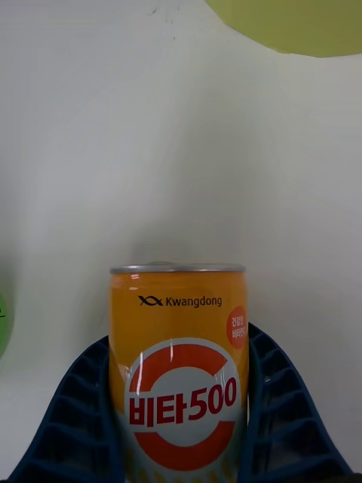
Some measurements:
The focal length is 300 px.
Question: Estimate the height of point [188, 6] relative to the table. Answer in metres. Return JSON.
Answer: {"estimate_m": 0.000}

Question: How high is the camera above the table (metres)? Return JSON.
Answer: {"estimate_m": 0.145}

